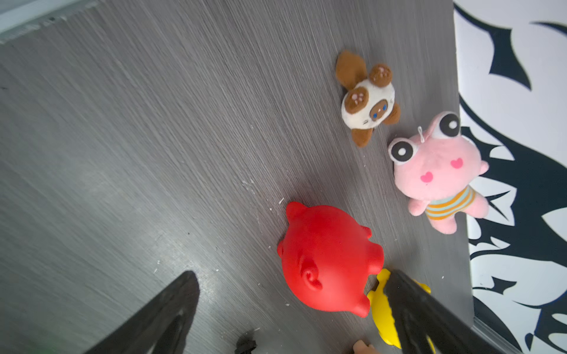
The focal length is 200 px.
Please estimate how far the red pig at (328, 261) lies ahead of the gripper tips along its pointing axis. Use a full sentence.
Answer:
The axial distance from the jaws to the red pig at (328, 261) is 7.2 cm.
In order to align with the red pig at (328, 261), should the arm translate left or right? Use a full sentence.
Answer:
With respect to the fingers, the red pig at (328, 261) is located on the right.
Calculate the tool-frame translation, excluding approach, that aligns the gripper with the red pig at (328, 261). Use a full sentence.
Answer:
The in-plane displacement from the gripper axis to the red pig at (328, 261) amounts to 3.9 cm right and 7.2 cm down.
